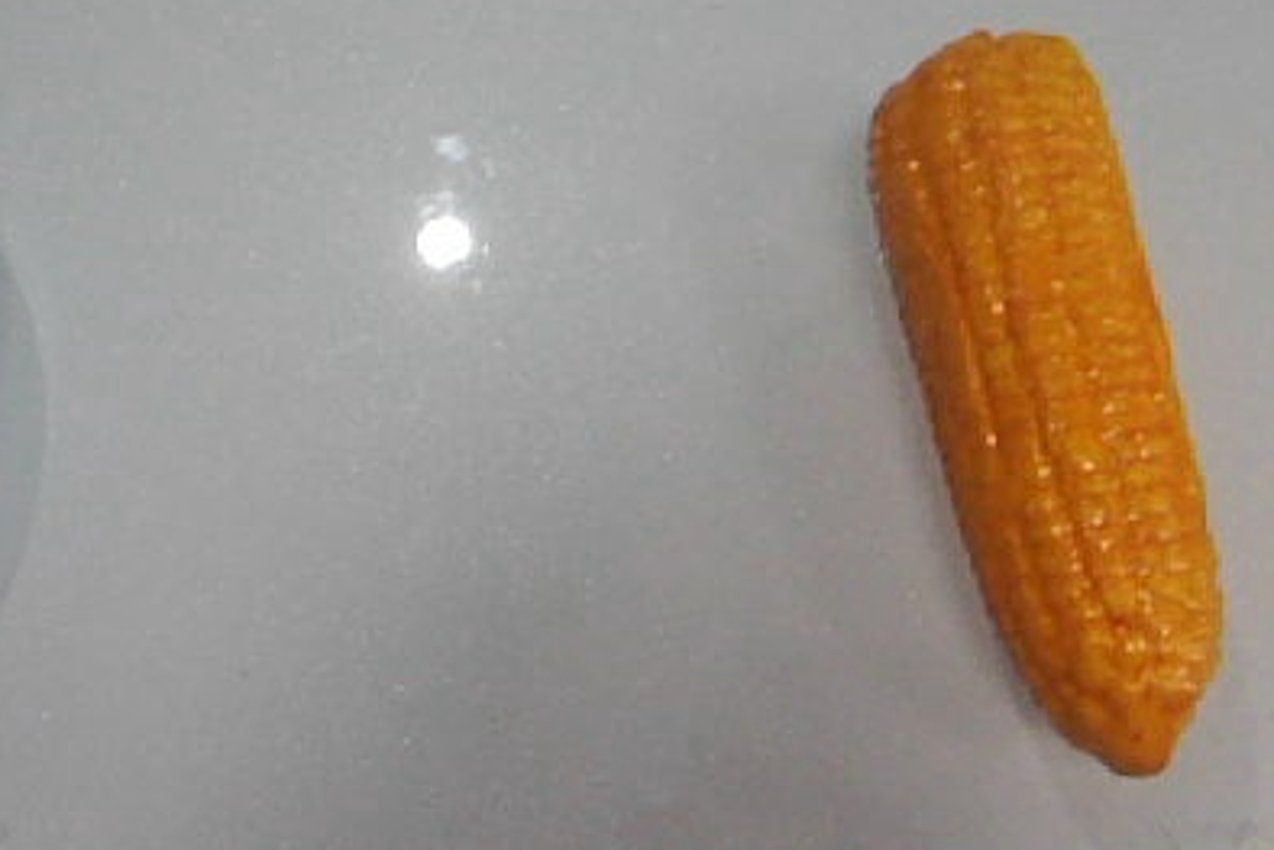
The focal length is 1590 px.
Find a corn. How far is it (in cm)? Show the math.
Pixel: (1036, 331)
Endpoints: (958, 42), (1154, 769)
Span in pixels = sqrt((1154 - 958)**2 + (769 - 42)**2) = 753 px
True span ~ 13.5 cm
Depth = focal length * true span / span in pixels = 1590 * 13.5 / 753 = 28.5 cm
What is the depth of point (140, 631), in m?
0.317
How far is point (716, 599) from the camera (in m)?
0.307
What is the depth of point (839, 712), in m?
0.298
